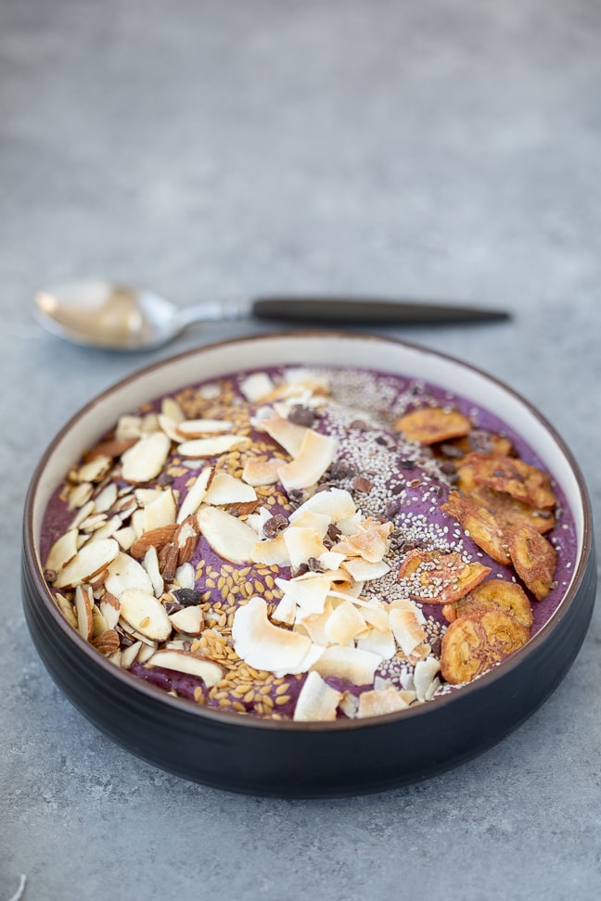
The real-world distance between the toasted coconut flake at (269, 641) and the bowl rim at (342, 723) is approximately 3.6 cm.
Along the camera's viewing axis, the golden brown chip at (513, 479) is 52.2 cm out.
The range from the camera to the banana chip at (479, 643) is 46.4 cm.
